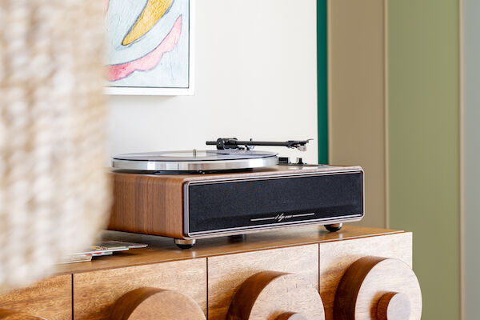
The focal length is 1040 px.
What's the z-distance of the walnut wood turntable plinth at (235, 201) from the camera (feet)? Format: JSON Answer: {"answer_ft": 6.1}
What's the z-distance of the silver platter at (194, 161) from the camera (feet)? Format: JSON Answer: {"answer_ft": 6.1}
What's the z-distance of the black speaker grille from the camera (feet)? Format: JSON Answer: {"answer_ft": 6.3}
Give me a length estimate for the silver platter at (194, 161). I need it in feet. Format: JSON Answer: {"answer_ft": 1.0}
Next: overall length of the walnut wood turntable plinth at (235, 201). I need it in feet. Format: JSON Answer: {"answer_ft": 1.5}
